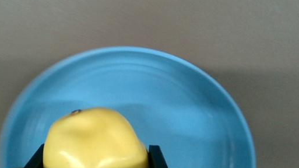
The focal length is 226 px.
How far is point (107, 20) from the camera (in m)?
0.178
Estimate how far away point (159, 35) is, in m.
0.178
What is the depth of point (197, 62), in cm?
17.9
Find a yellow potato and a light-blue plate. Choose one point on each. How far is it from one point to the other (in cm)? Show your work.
Yellow potato: pixel (95, 156), depth: about 12.1 cm
Light-blue plate: pixel (174, 101), depth: about 17.9 cm
Difference across the image: about 6.1 cm
Depth difference = 17.9 - 12.1 = 5.8 cm
Distance = sqrt(difference across the image^2 + depth difference^2) = sqrt(6.1^2 + 5.8^2) = 8.4 cm
